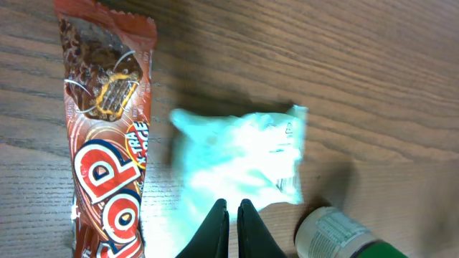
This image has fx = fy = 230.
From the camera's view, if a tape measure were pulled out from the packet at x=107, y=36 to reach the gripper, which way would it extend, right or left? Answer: right
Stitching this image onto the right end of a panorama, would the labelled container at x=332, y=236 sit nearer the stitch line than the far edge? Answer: no
